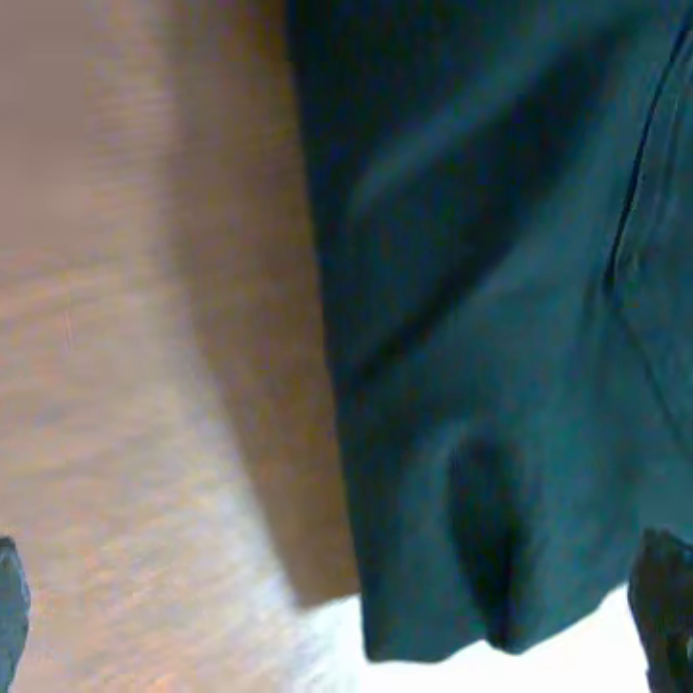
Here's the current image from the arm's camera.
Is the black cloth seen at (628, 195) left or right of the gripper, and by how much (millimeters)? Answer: 78 mm to the right
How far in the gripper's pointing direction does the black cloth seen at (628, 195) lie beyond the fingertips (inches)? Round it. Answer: 4 in
